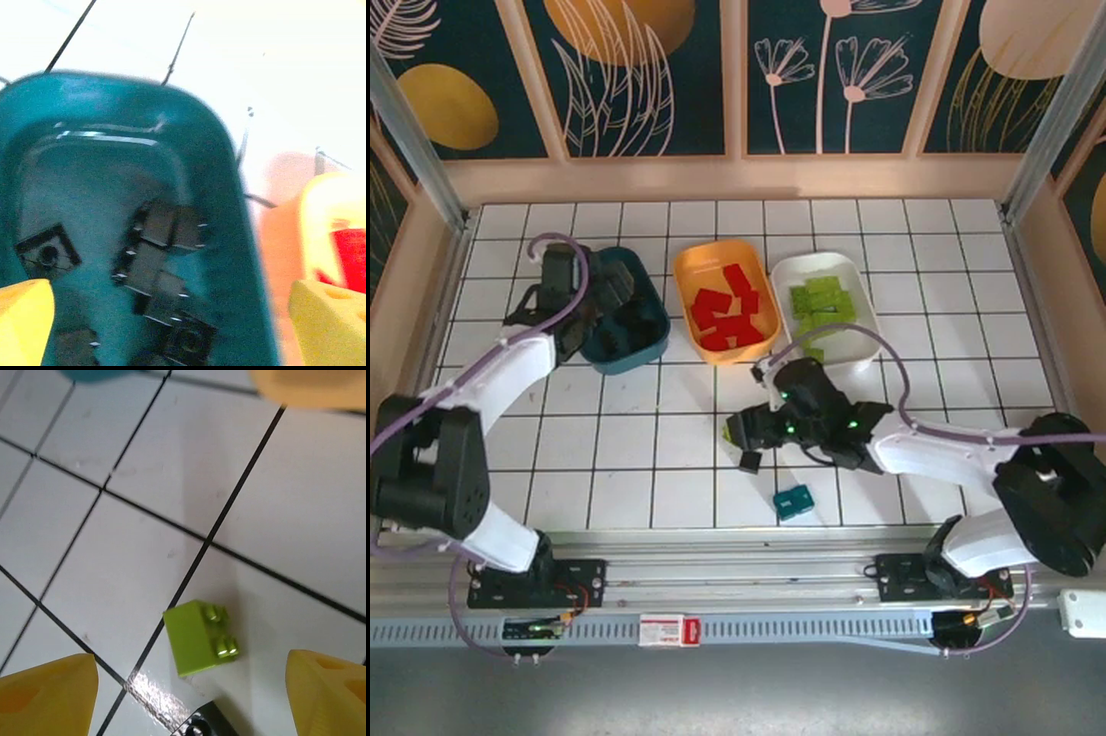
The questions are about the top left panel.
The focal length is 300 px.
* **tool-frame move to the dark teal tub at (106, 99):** 1.8 in left, 1.2 in up, 5.9 in forward
